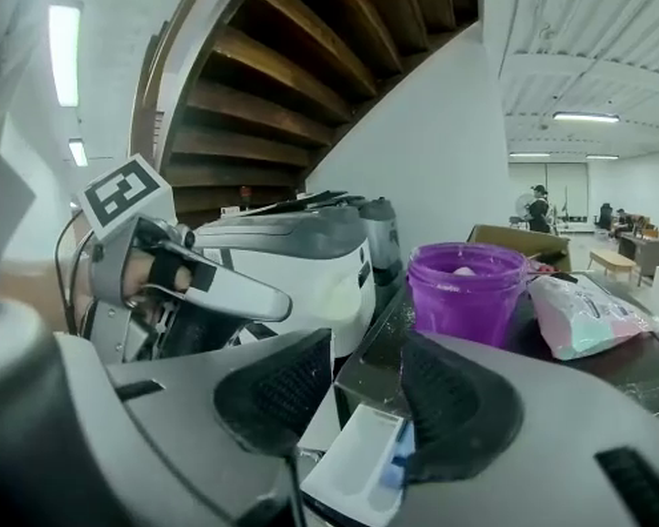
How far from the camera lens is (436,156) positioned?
1200 millimetres

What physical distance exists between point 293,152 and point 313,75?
0.662 m

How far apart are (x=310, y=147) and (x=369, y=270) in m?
1.411

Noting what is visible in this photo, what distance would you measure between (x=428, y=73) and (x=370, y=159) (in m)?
0.818

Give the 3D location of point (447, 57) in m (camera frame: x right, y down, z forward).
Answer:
(0.813, -1.492, 0.845)

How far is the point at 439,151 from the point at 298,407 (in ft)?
5.273

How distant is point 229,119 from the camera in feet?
3.009

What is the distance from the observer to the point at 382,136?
1.336m

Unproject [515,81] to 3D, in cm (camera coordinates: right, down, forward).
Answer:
(221.3, -217.9, 118.7)

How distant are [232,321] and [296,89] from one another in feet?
4.142

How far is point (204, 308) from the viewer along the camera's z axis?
0.131 meters

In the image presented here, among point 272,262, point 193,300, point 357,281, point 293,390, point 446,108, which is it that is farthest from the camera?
point 446,108

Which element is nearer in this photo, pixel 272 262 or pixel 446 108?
pixel 272 262

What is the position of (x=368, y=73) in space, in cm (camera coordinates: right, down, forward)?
(22.5, -134.0, 104.1)

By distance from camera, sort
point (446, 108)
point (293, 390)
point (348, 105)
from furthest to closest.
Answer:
point (348, 105) > point (446, 108) > point (293, 390)

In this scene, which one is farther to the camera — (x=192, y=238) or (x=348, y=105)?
(x=348, y=105)

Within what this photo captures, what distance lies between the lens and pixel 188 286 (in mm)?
127

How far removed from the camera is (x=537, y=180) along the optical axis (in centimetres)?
308.6

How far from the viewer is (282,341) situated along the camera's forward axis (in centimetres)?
9.3

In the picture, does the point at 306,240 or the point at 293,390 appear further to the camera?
the point at 306,240

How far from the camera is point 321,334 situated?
0.107 meters

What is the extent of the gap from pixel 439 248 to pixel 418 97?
1.481 metres

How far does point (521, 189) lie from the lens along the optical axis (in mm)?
3404
